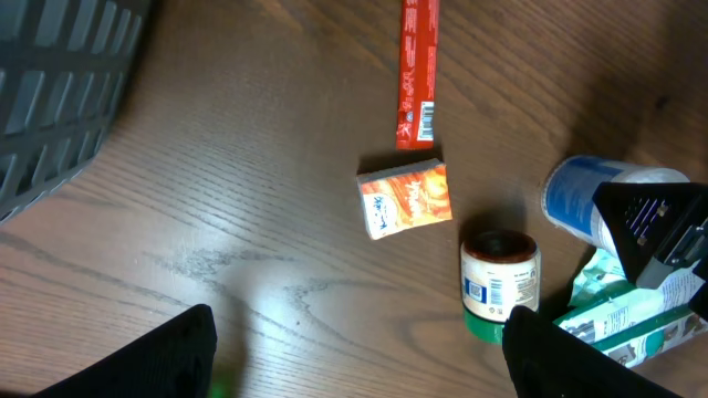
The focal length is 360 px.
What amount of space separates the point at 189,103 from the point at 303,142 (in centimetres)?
9.2

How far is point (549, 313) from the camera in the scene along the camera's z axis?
395 mm

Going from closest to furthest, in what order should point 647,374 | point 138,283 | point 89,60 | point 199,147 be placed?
1. point 89,60
2. point 199,147
3. point 138,283
4. point 647,374

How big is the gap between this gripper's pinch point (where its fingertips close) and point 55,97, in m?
0.178

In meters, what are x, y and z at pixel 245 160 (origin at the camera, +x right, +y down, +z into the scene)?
(-0.092, -0.032, 0.296)

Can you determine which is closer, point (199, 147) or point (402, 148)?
point (199, 147)

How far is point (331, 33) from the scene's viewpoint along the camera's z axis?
280mm

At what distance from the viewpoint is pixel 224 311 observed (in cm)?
33.1

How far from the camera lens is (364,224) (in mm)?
329

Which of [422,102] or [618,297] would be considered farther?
[618,297]

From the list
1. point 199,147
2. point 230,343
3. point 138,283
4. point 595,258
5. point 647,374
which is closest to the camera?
point 199,147

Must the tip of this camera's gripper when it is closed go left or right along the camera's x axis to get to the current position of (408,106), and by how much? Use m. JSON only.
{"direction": "right", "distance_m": 0.044}

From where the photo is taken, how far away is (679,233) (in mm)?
203

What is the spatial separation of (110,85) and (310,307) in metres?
0.241

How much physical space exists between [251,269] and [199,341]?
9.48 inches

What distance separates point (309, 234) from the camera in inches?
12.73

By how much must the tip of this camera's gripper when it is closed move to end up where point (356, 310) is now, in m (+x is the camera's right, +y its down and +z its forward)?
(0.001, 0.075, 0.258)

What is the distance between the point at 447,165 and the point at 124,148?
26.8cm

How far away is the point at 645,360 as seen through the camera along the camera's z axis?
442mm

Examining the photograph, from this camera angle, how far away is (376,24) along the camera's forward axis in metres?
0.284

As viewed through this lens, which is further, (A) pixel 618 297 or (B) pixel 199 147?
(A) pixel 618 297

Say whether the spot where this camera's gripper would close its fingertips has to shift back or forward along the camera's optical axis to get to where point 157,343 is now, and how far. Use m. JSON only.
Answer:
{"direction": "back", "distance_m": 0.022}

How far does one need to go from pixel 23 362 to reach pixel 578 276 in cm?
54.0

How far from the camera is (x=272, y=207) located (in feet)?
1.020

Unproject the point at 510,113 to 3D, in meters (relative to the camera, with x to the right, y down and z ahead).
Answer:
(0.139, -0.078, 0.323)

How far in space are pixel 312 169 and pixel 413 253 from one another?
0.415ft

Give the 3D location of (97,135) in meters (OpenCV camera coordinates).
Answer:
(-0.178, -0.044, 0.245)
